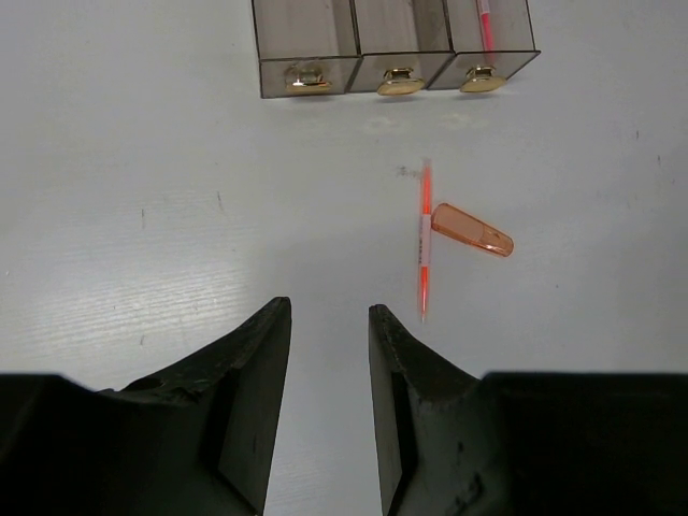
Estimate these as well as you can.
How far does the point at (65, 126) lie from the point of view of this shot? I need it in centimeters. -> 34.6 cm
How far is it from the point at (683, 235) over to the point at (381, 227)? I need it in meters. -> 0.339 m
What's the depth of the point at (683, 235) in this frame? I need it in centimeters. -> 45.2 cm
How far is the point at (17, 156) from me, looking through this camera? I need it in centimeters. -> 33.8 cm
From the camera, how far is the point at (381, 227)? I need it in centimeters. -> 39.1 cm
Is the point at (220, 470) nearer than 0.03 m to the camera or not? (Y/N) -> N
